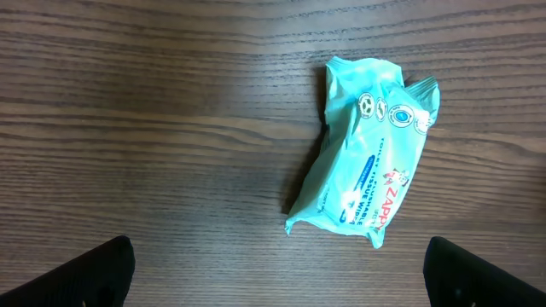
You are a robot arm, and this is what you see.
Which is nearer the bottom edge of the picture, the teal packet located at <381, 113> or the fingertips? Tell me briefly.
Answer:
The fingertips are closer to the bottom edge than the teal packet located at <381, 113>.
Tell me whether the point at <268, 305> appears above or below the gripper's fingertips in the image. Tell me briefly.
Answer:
The point at <268, 305> appears below the gripper's fingertips in the image.
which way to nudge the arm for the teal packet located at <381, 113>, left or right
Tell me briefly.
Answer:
Easy: right.
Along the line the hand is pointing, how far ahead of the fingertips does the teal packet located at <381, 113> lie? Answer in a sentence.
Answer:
I'd say 0.081 m.
